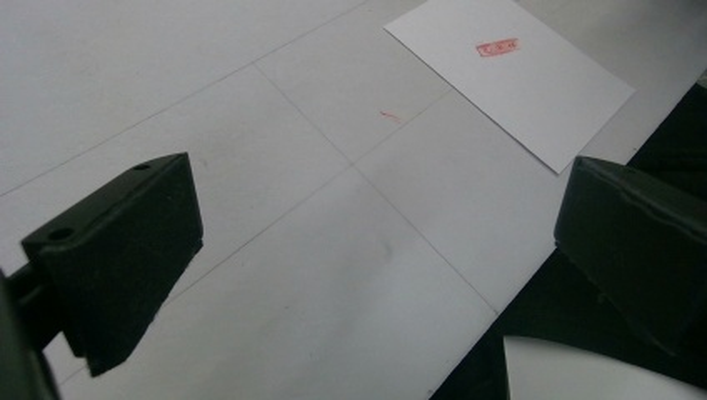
**Question:** Estimate the real-world distance between the spot at column 265, row 219 and the spot at column 436, row 42.
Options: 6.6in | 2.6in | 4.1in | 1.6in
**Answer:** 6.6in

**Question:** So is the spot at column 175, row 84 further from the camera than 3.9in, would you say?
Options: No | Yes
**Answer:** Yes

**Question:** If I drew a straight line from the spot at column 175, row 84 to the spot at column 537, row 27, how long would it be?
Options: 18.5in | 10.0in
**Answer:** 10.0in

**Question:** Verify: the spot at column 537, row 27 has smaller depth from the camera than the spot at column 265, row 219.
Options: No | Yes
**Answer:** No

**Question:** Say how far the spot at column 275, row 205 is from the spot at column 152, row 120.
Options: 3.3in | 6.4in
**Answer:** 3.3in

